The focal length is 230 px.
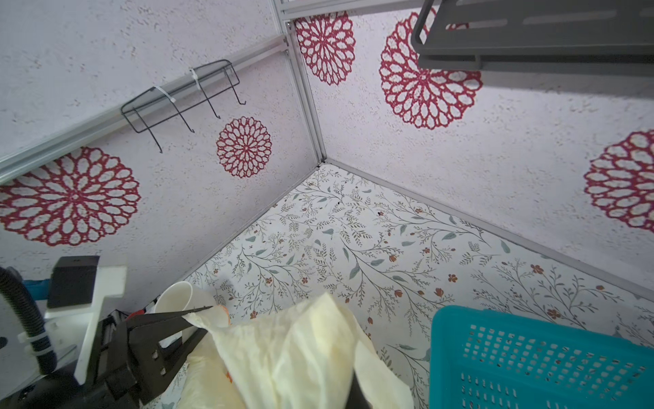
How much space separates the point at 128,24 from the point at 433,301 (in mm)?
740

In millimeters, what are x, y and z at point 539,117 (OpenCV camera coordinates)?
(342, -121, 364)

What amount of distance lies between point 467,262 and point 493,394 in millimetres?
201

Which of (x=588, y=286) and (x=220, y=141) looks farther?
(x=220, y=141)

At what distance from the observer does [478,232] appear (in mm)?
497

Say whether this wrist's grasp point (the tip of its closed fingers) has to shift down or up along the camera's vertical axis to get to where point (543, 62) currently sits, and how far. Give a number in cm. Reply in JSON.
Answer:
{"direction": "up", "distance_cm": 19.2}

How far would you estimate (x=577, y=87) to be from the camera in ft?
1.040

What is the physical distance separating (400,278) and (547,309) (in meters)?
0.232

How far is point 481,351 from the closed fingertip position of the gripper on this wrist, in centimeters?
36.0

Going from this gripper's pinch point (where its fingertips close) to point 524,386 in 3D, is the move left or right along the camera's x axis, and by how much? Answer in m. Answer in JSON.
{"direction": "right", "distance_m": 0.280}

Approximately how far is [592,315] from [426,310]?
242mm

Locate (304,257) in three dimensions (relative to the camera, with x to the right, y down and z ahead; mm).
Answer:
(-51, 135, 557)

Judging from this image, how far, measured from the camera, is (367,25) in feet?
1.546

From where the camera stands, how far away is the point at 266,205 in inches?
31.25

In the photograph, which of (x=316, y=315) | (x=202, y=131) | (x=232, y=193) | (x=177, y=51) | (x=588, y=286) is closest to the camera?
(x=316, y=315)

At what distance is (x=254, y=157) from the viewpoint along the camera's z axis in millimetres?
699

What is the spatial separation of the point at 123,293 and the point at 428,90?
21.66 inches

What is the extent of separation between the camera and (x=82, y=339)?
0.191 meters

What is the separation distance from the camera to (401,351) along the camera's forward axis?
0.382m

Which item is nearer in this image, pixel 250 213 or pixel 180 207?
pixel 180 207

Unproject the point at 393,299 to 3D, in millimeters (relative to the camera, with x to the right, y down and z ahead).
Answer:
(133, 182, 443)

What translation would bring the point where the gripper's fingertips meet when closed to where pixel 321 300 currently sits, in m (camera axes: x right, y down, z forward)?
(-0.001, -0.010, 0.004)

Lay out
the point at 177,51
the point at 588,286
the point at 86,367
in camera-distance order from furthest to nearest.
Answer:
the point at 177,51, the point at 588,286, the point at 86,367

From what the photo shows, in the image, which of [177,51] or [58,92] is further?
[177,51]

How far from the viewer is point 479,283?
42.6cm

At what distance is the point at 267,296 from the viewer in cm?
50.8

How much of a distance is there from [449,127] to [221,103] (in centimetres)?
54.1
